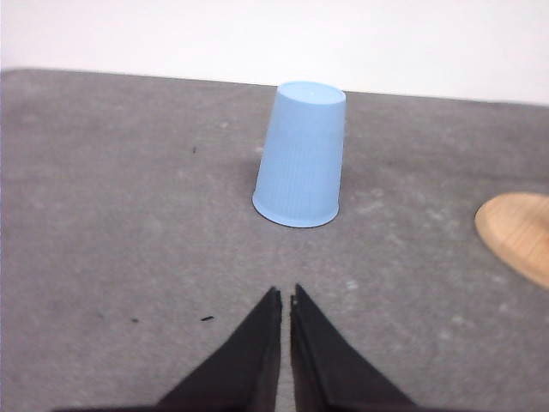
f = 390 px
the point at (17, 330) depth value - 0.231 m
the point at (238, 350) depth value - 0.087 m
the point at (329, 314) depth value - 0.266 m
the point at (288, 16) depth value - 0.638 m
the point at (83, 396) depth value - 0.203 m
